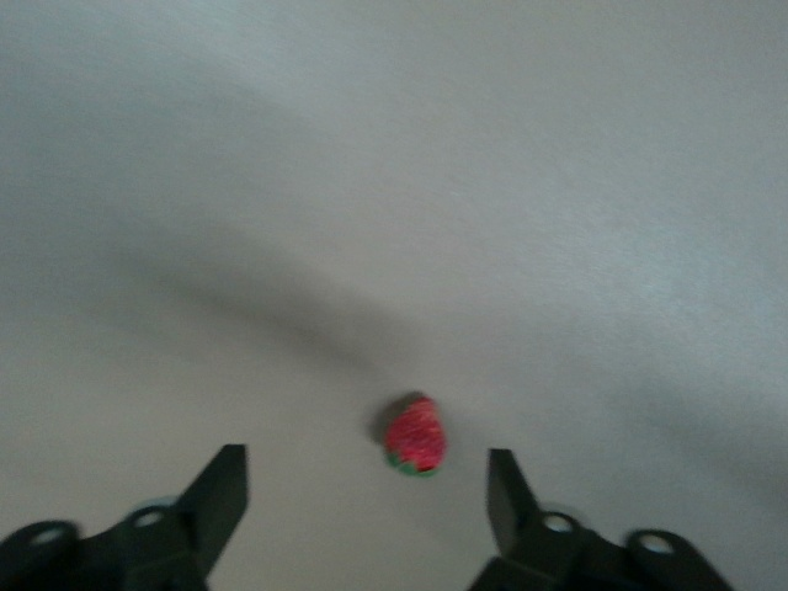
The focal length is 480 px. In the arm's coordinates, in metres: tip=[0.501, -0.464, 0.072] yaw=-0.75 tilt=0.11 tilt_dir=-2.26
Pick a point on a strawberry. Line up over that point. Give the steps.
Strawberry: at (414, 436)
Where the gripper would land: (376, 393)
Error right in the picture ~ 0.018 m
Error up in the picture ~ -0.015 m
Picture right, in the arm's axes = (cos(yaw), sin(yaw)) = (cos(-0.75), sin(-0.75)) = (0.732, -0.682)
Picture up, in the arm's axes = (-sin(yaw), cos(yaw)) = (0.682, 0.732)
Move = error right * picture right + error up * picture up = 0.018 * (0.732, -0.682) + (-0.015) * (0.682, 0.732) = (0.003, -0.023) m
Goal = tip + move = (0.501, -0.464) + (0.003, -0.023) = (0.504, -0.487) m
Length of the move = sqrt(0.003**2 + (-0.023)**2) = 0.023 m
Lined up before the move (within 0.02 m)? 0.023 >= 0.02, so no
